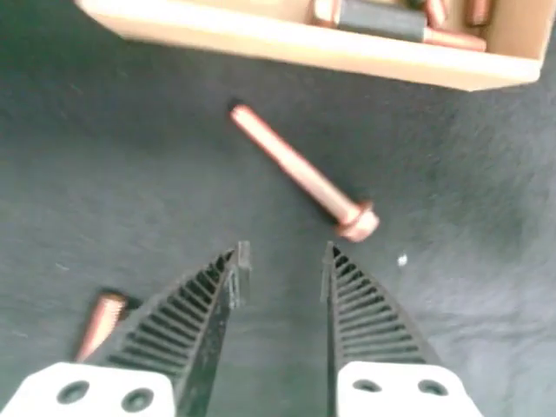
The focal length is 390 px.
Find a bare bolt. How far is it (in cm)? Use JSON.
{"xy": [300, 174], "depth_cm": 16.4}
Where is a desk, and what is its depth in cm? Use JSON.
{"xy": [131, 174], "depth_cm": 16.4}
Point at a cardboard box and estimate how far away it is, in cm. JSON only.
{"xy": [261, 39], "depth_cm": 12.4}
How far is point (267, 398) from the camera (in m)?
0.189
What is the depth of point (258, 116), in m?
0.165
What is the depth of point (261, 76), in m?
0.163
